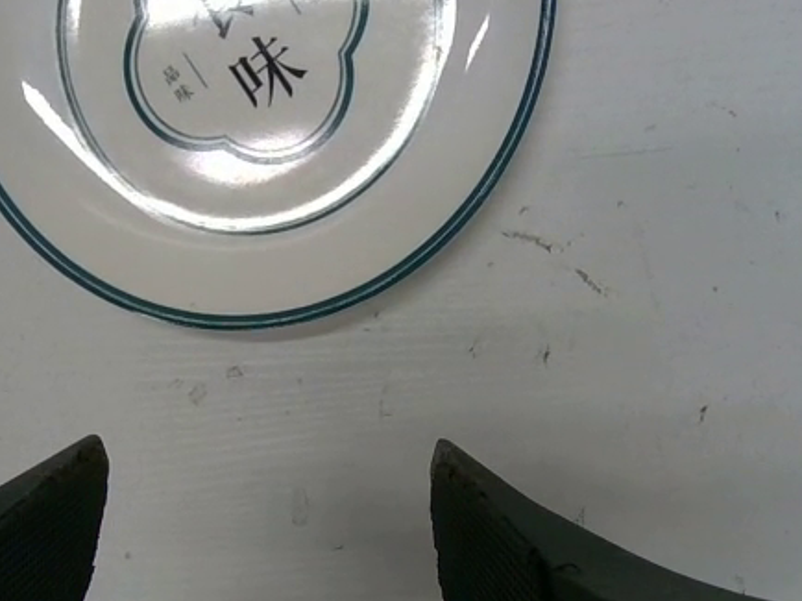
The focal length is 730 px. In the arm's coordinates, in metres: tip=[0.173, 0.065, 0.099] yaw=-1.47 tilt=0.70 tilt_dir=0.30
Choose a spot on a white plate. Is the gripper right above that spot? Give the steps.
White plate: at (235, 121)
Where the gripper would land: (323, 373)
Offset right in the picture ≈ -0.027 m
Offset up in the picture ≈ 0.078 m
Picture right, in the arm's axes = (cos(yaw), sin(yaw)) = (cos(-1.47), sin(-1.47)) = (0.101, -0.995)
Picture up, in the arm's axes = (-sin(yaw), cos(yaw)) = (0.995, 0.101)
Move = offset right * picture right + offset up * picture up = -0.027 * (0.101, -0.995) + 0.078 * (0.995, 0.101) = (0.075, 0.035) m
Goal = tip + move = (0.173, 0.065) + (0.075, 0.035) = (0.248, 0.100) m
Length of the move = sqrt(0.075^2 + 0.035^2) = 0.083 m
Lined up (within 0.02 m)? 0.083 >= 0.02, so no
